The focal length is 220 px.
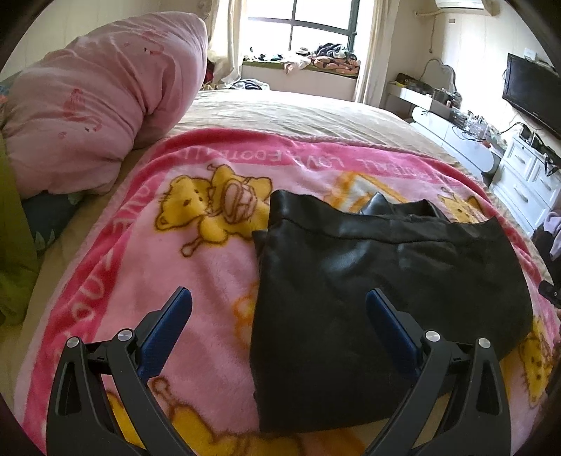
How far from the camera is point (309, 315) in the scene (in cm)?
16.0

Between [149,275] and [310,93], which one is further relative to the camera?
[310,93]

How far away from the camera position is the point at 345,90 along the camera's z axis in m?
2.173

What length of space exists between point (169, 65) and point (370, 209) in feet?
1.685

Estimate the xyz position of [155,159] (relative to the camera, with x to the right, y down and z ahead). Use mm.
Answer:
(-272, -157, 402)

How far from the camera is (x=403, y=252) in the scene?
0.213 m

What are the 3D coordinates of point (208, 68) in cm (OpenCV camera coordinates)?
(-73.1, -168.7, 169.2)

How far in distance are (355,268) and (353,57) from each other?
286.4 centimetres

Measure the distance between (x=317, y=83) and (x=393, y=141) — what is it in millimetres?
2034

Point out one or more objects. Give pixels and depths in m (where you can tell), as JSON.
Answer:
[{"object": "black leather-like garment", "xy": [339, 292], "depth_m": 0.176}, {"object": "rolled pink quilt", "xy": [95, 102]}, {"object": "pink cartoon-bear blanket", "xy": [196, 267], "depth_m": 0.238}, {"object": "TV", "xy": [533, 91]}, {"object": "beige bedspread", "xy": [298, 112], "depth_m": 0.826}, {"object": "window sill", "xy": [330, 72]}]

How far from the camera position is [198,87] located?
0.505 meters

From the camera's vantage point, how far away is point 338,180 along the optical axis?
40.6cm

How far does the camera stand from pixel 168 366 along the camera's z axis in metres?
0.152

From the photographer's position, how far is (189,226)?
282 mm

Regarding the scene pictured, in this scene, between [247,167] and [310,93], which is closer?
[247,167]

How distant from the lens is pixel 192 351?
6.57 inches

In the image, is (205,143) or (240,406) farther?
(205,143)

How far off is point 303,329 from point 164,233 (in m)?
0.227
